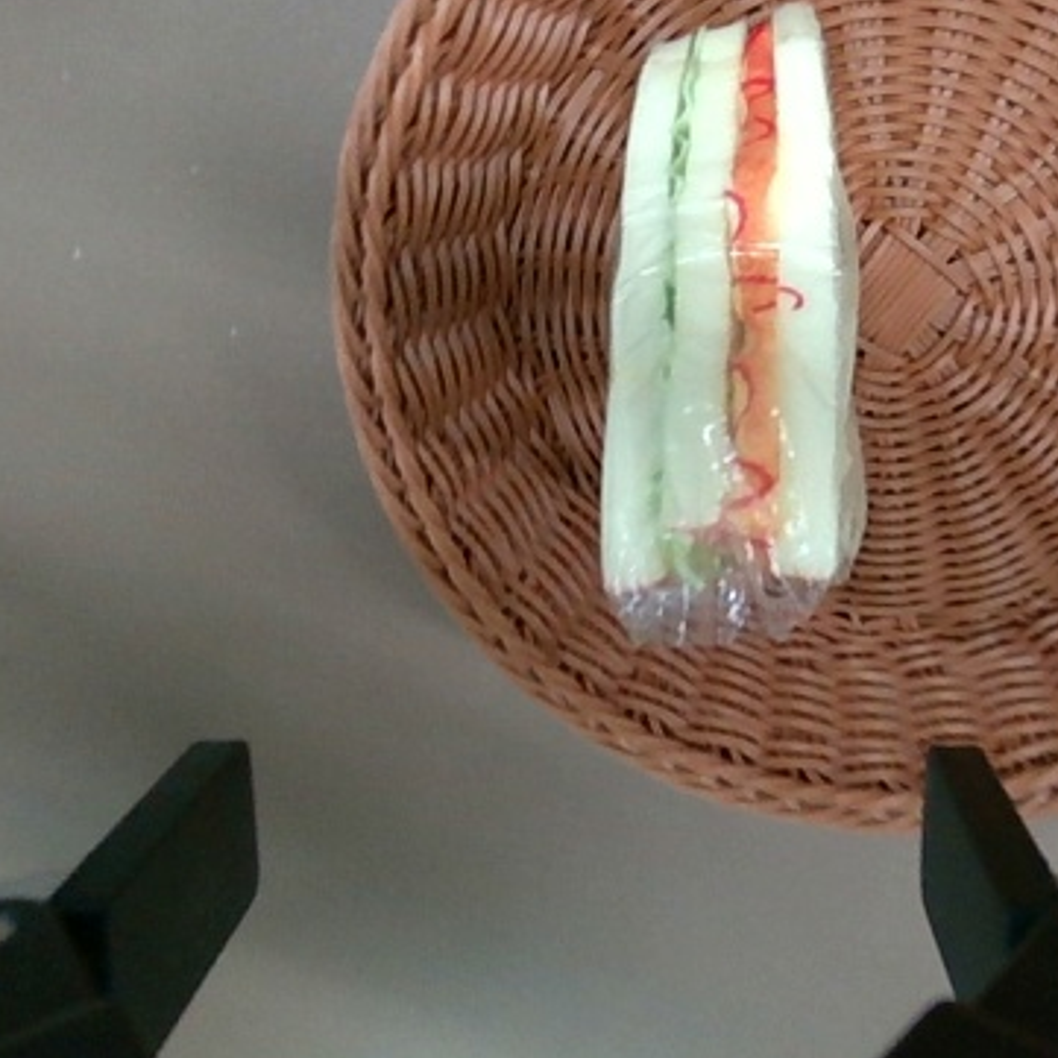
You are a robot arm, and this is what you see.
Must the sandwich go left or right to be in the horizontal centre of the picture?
Left.
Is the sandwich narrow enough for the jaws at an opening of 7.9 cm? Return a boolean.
True
